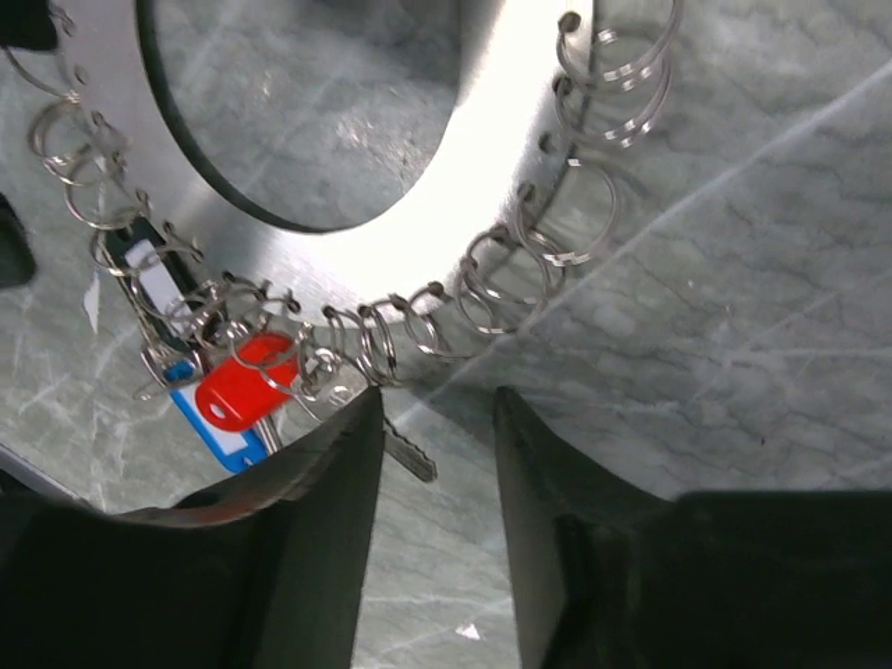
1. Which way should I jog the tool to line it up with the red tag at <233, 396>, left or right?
left
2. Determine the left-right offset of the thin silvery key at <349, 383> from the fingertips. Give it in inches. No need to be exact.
1 left
